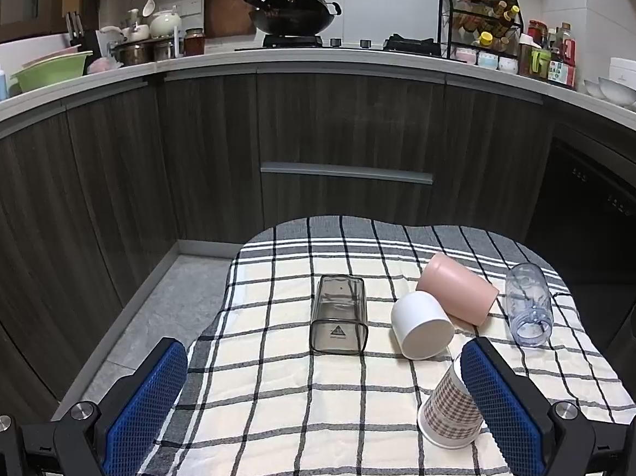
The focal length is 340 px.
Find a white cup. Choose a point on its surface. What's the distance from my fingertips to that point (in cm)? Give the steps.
Where the fingertips would meet: at (323, 333), depth ≈ 13.1 cm
White cup: at (423, 327), depth ≈ 35.9 cm
Forward = object depth - fingertip depth = 35.9 - 13.1 = 22.8 cm
Right of the fingertips ≈ 11.2 cm
Down from the fingertips ≈ 5.7 cm
Distance = √(forward² + right² + down²) = √(22.8² + 11.2² + 5.7²) = 26.0 cm
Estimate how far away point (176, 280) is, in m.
1.26
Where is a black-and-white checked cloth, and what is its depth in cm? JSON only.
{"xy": [289, 457], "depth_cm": 27.6}
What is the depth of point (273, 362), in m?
0.38
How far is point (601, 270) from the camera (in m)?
0.65
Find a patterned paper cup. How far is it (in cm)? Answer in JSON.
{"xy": [450, 418], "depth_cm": 26.7}
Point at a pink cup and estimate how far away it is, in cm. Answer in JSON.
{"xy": [462, 293], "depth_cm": 42.0}
